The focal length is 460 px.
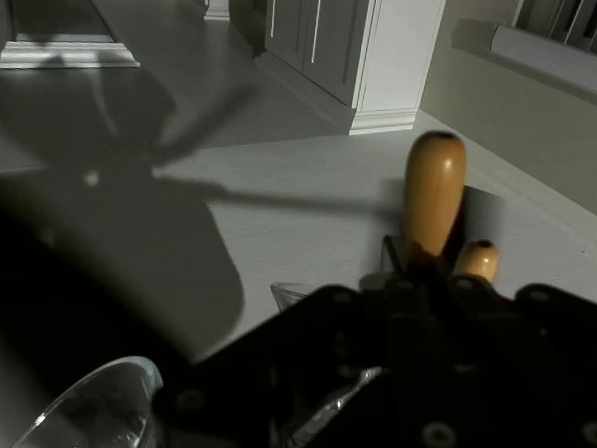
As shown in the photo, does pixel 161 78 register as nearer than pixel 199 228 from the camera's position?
No

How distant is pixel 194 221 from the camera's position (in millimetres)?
1183

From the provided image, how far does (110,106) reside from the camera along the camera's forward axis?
1.689 m

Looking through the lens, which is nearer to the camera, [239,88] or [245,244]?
[245,244]

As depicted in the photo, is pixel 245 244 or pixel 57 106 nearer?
pixel 245 244

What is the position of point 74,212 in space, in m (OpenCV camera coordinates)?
(-0.548, -0.028, 1.161)

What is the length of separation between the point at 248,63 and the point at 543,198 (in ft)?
5.128

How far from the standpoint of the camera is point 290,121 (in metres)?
1.794

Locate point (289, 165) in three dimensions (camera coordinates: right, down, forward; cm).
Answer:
(-2.8, -19.2, 149.9)

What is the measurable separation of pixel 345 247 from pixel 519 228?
585mm

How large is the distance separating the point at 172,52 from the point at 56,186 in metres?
1.302

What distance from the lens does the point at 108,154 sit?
1.411m

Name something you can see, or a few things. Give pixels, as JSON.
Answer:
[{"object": "glass shade", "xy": [110, 404]}]

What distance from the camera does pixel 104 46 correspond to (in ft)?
6.750

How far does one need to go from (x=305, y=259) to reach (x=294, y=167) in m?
0.468

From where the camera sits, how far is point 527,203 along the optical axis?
1488mm

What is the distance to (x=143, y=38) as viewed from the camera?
243.7cm

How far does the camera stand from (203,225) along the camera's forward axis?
46.15 inches
